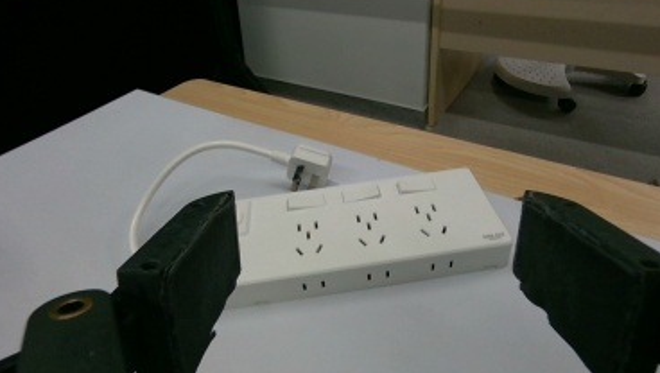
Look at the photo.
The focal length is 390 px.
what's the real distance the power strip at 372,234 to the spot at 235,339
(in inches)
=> 4.4
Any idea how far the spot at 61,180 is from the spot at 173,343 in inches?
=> 17.1
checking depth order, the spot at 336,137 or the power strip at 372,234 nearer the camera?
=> power strip at 372,234
